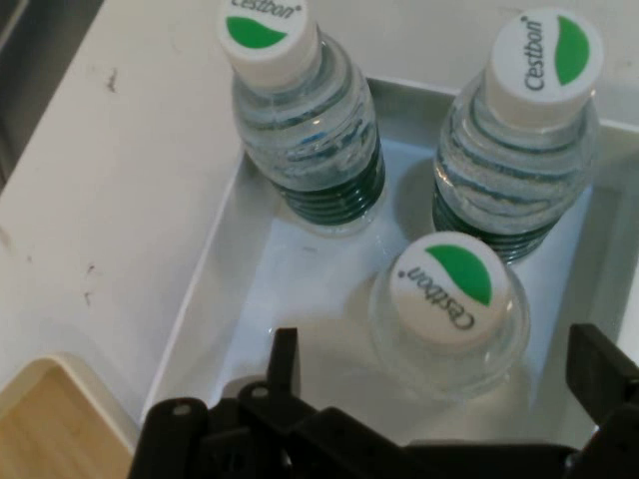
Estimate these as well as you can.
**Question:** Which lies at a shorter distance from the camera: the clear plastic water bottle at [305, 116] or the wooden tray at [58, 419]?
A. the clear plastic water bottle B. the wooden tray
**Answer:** A

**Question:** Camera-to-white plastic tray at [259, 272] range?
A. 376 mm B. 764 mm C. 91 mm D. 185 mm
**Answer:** A

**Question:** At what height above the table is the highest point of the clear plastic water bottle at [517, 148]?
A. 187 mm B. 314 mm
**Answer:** A

